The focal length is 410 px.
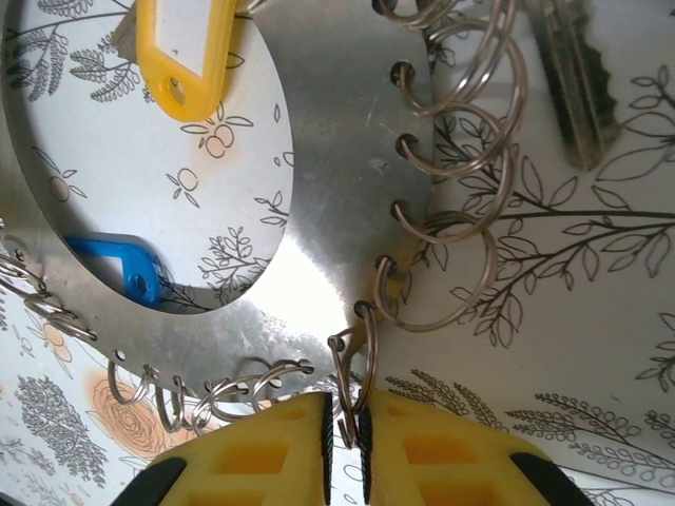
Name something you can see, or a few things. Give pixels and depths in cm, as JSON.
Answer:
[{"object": "white label slip", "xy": [184, 37], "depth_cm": 8.0}]

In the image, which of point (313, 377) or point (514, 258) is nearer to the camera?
point (514, 258)

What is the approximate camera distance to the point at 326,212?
0.083 m

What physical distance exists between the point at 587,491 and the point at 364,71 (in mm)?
96

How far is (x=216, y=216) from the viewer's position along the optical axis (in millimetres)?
100

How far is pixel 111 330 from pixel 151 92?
7.2cm

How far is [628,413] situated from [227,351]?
0.089 metres

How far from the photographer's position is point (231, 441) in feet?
0.228

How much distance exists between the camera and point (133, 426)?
15.8 cm

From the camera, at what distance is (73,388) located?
16.7cm

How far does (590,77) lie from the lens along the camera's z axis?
0.060 metres

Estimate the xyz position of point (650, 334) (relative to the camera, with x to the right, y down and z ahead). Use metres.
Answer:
(0.053, 0.014, 0.070)

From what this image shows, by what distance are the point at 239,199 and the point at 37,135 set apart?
7.1 cm

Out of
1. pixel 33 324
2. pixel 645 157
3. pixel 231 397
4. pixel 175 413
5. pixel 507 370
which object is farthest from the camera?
pixel 33 324

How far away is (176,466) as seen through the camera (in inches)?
2.46

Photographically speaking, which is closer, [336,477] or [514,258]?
[514,258]

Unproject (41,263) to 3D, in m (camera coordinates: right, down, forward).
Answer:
(-0.093, 0.003, 0.126)

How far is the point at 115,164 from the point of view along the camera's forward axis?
0.108 metres
